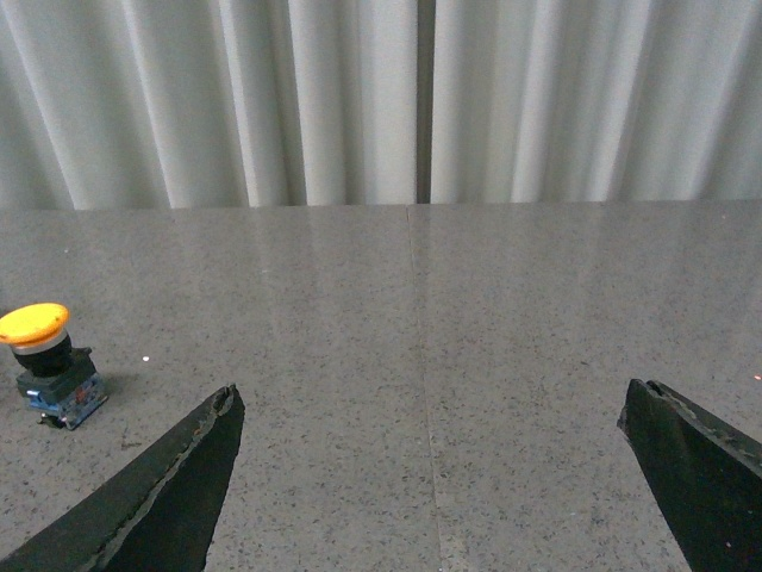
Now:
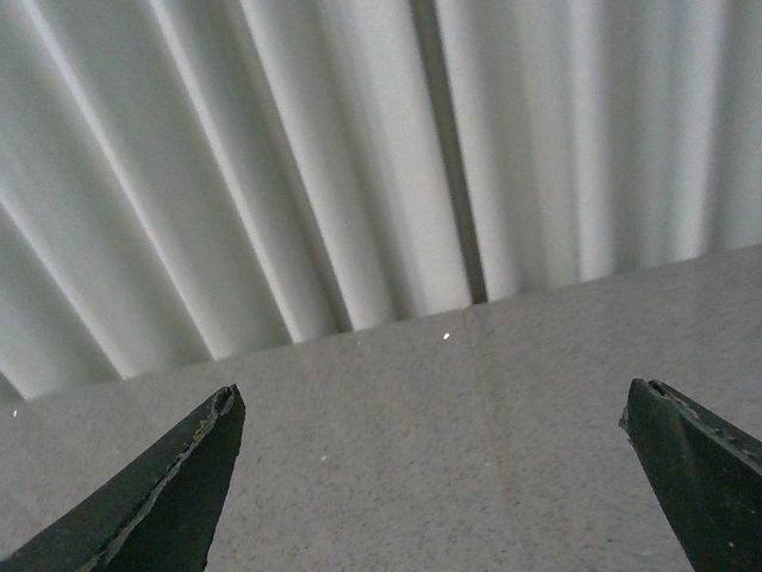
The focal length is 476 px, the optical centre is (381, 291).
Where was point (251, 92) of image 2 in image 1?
out of view
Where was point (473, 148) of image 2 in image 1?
[444, 54]
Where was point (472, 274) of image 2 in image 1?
[420, 177]
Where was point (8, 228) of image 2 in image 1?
out of view
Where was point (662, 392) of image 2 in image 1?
on the gripper
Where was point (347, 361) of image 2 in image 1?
[296, 226]
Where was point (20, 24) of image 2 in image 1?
out of view
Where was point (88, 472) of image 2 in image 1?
[32, 267]
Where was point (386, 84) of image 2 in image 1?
out of view
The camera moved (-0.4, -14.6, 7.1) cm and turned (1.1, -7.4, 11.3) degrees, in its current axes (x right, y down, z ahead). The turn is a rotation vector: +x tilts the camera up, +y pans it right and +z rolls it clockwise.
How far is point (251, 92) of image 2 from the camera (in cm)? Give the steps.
Match in image 1: out of view, so can't triangulate
Depth ≈ 51.0 cm
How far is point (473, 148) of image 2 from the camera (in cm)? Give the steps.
Match in image 1: (444, 54)
Lens distortion: small
Corrected for the turn = (444, 54) rotated by (-1.1, 7.4, -11.3) degrees = (459, 47)
Disparity in y = 47 - 148 = -101 px
Pixels from centre = 47 - 291 = -244 px
Depth = (focal length * move down - pixels from centre * move ahead) / disparity = (476 * (-14.6) - (-244) * 7.1) / (-101) = (-6949.6 - (-1732.4)) / (-101) = -5217.2 / (-101) = 51.7 cm
